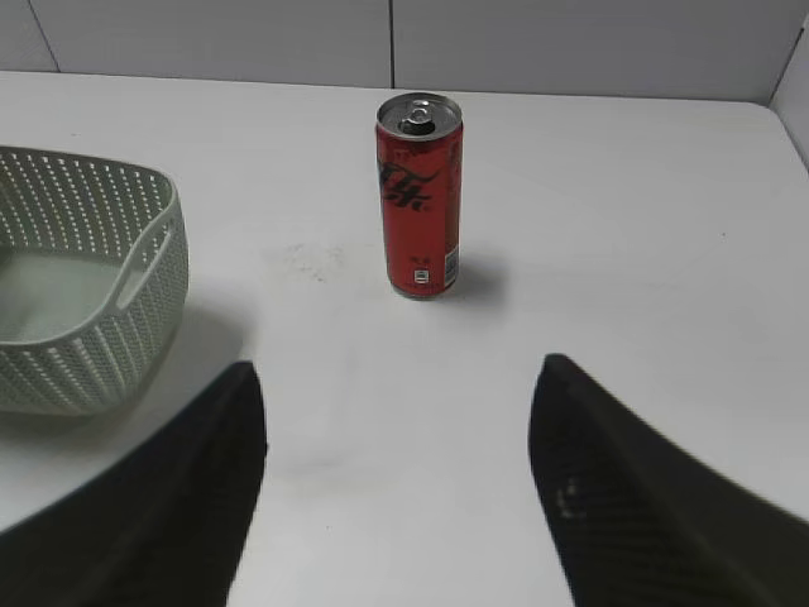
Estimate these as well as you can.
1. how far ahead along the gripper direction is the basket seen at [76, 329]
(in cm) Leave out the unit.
16.6
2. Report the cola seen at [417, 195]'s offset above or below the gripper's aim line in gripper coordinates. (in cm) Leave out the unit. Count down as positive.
3.8
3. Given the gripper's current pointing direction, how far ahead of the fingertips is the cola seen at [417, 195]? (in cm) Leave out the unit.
27.3
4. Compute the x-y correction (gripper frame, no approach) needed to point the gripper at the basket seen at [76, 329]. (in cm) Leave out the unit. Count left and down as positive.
[15.2, 7.1]
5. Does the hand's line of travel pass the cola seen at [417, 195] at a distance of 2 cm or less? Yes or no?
no
